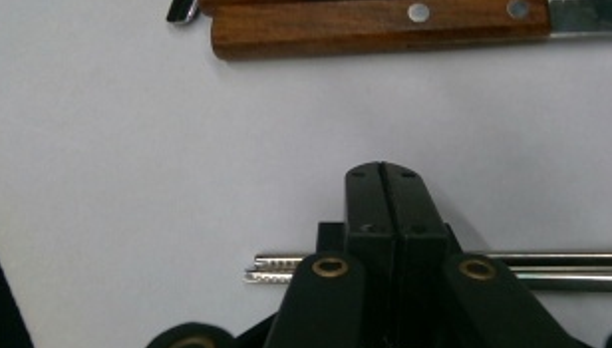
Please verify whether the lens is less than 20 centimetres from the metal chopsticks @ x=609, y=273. Yes.
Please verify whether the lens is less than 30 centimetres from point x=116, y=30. Yes.
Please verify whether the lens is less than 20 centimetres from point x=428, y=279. Yes.
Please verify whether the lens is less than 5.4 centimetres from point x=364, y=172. No.
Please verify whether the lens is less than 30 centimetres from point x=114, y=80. Yes.
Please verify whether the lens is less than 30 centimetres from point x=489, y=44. Yes.
